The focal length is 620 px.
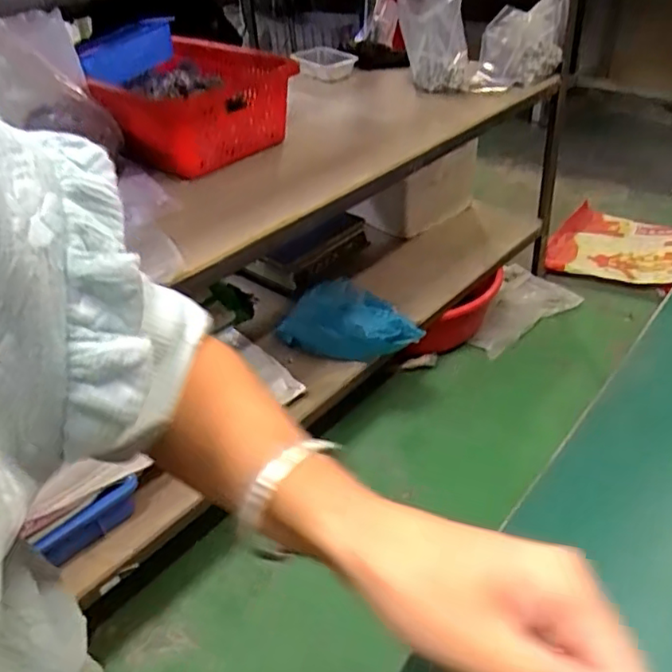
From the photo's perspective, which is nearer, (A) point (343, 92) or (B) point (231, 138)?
(B) point (231, 138)

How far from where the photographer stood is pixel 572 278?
5.542 feet

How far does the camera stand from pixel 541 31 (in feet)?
4.269

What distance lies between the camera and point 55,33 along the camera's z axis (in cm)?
114.5

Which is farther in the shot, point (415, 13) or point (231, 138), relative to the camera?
point (415, 13)

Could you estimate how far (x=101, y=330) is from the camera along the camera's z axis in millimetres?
251

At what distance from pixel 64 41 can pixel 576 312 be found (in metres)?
1.292

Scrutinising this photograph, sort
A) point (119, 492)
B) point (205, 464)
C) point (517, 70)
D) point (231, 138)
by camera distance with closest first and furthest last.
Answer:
point (205, 464), point (119, 492), point (231, 138), point (517, 70)

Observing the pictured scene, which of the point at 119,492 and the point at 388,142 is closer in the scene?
the point at 119,492

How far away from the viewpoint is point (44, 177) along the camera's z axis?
0.768 feet

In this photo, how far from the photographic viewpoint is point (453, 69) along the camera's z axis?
138.4 cm

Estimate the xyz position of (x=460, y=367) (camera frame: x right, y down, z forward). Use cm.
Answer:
(29.5, 7.4, 146.9)

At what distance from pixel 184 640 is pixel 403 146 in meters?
0.942

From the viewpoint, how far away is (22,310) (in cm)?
22.8

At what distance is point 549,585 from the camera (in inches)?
8.23

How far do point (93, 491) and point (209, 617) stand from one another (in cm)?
31.9

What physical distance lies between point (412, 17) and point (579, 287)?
811 millimetres

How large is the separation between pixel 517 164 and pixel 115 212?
2.334 m

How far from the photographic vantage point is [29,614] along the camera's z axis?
1.061ft

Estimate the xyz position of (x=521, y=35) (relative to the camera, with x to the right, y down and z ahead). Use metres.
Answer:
(0.403, -0.654, 1.336)

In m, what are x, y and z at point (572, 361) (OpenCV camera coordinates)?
(0.515, 0.056, 1.344)

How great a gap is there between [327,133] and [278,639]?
1.036 metres

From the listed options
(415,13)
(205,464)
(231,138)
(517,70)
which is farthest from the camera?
(415,13)
